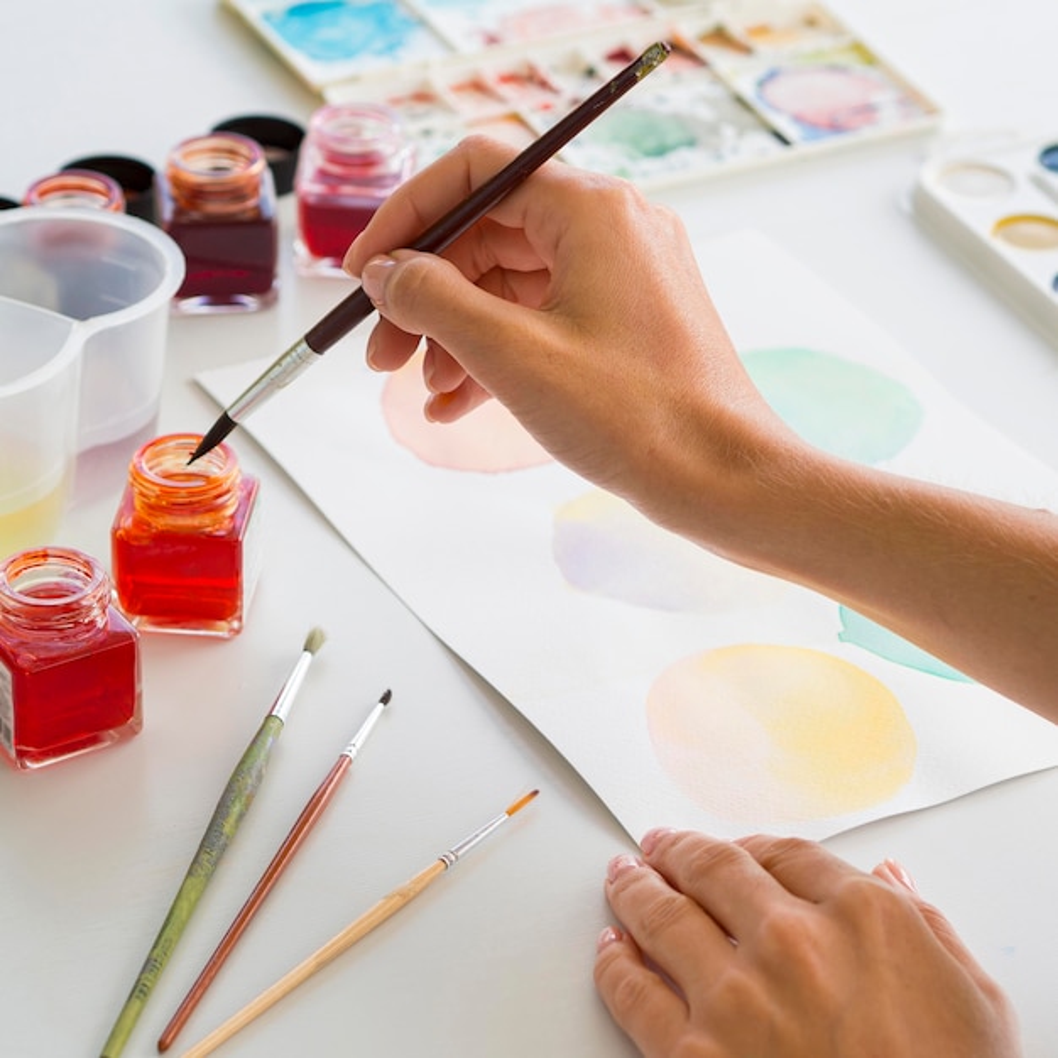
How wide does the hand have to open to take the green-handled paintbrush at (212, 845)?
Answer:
0.6 centimetres
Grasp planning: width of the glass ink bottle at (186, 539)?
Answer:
4.3 centimetres
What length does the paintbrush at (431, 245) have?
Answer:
18.1 centimetres
